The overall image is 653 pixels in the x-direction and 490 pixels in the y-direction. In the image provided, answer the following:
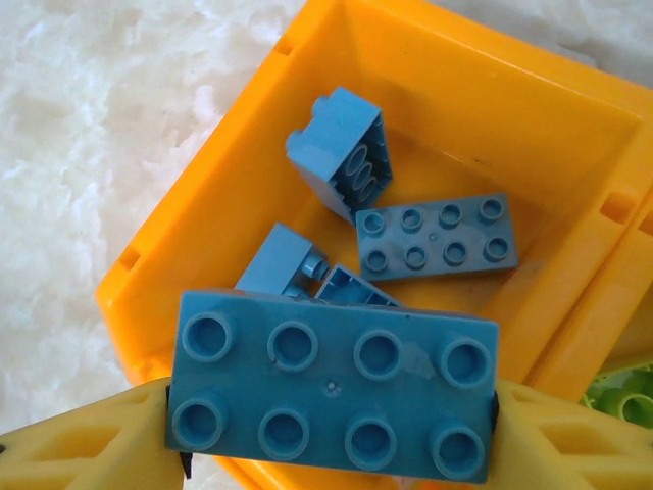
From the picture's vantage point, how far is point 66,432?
6.9 centimetres

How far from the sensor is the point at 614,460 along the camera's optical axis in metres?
0.058

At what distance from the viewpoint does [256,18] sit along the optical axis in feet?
0.790

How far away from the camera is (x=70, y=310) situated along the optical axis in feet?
0.740

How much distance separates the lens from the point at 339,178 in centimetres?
14.8

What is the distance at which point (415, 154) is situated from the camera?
19.4cm

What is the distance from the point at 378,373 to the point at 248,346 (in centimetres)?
2.5

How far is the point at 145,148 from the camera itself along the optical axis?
23.8 cm

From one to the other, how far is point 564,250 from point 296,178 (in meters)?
0.109

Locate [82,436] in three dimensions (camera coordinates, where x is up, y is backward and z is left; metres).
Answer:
(-0.033, -0.070, 0.043)

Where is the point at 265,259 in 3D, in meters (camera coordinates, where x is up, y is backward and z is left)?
(-0.004, -0.168, 0.025)

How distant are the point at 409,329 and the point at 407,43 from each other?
11.0cm

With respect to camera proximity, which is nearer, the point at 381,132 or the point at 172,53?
the point at 381,132

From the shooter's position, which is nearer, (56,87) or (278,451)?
(278,451)

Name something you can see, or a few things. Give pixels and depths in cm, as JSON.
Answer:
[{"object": "light green brick", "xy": [623, 399], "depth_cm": 14.0}, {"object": "flat two-by-four", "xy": [438, 245], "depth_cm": 16.5}, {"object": "tilted two-by-two", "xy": [342, 153], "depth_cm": 13.7}, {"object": "blue two-by-four studded plastic brick", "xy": [332, 393], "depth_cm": 7.5}]

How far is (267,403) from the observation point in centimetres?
7.5

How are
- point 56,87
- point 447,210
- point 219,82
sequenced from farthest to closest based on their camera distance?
point 56,87 > point 219,82 > point 447,210

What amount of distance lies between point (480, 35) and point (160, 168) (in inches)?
7.15
